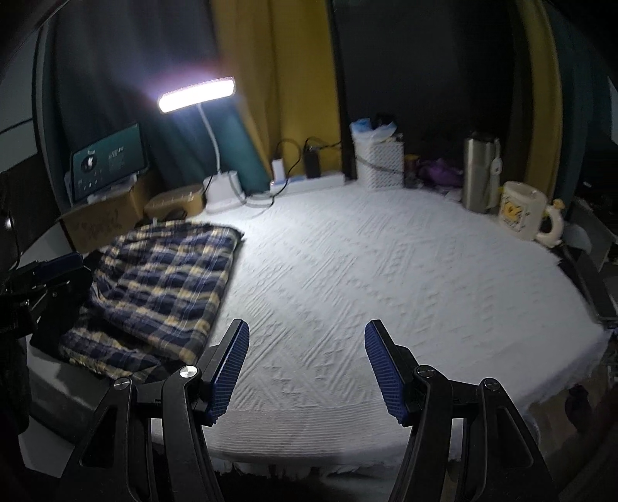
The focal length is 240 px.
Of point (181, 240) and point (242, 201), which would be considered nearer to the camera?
point (181, 240)

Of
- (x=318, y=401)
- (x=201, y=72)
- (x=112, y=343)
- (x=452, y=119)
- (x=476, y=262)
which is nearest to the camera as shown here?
(x=318, y=401)

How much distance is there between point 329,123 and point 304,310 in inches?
18.63

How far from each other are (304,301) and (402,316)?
0.11 metres

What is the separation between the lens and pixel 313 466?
129mm

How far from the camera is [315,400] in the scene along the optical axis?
176 millimetres

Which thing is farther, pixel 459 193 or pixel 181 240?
pixel 459 193

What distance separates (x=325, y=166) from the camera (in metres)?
0.60

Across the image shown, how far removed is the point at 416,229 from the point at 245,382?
0.34 metres

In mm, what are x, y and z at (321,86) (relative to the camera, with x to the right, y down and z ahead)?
(35, -417, 440)

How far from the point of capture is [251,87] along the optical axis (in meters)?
0.42

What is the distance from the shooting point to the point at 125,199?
17.44 inches

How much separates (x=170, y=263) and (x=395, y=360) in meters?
0.34

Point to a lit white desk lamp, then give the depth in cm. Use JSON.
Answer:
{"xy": [197, 95], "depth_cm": 33.5}

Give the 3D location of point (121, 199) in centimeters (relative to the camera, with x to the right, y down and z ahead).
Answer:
(-45.2, -16.1, 43.7)

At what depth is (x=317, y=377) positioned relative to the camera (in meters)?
0.20

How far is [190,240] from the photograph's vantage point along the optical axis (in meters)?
0.35

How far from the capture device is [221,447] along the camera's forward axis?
0.470 feet
